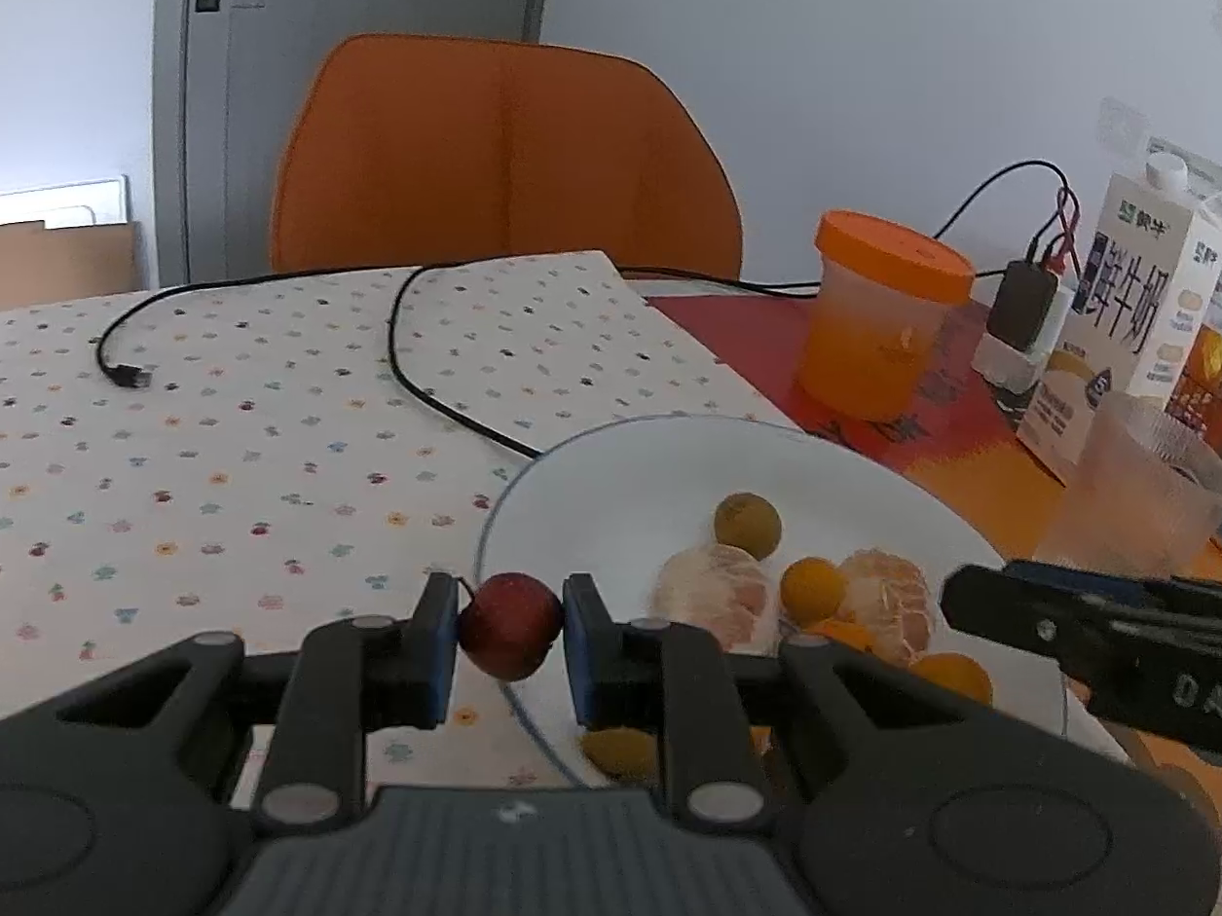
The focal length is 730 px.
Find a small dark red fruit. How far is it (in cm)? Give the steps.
Position in the image: (513, 619)
Edge pixels: (480, 668), (540, 582)
Apparent size = sqrt((540 - 480)^2 + (668 - 582)^2) = 105 px
Actual size: about 2.0 cm
Distance from the camera = focal length * actual size / apparent size = 730 * 2.0 / 105 = 13.9 cm
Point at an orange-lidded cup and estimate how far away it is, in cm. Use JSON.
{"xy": [892, 285], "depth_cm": 35.8}
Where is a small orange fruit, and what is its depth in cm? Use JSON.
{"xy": [951, 663], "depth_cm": 18.6}
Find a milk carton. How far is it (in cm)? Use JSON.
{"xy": [1119, 343], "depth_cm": 32.8}
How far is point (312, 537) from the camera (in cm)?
26.0
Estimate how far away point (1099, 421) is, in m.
0.24
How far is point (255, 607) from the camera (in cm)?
22.6
